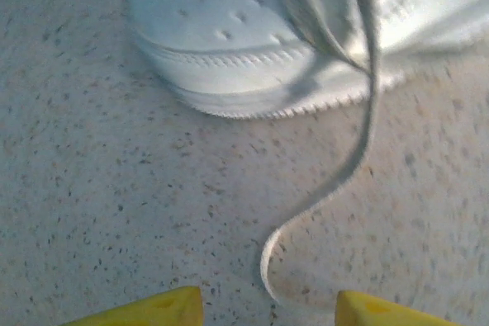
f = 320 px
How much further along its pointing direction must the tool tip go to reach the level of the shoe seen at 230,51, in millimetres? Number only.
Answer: 46
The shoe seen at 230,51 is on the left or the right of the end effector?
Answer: left
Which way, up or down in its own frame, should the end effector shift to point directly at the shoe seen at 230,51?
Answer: up
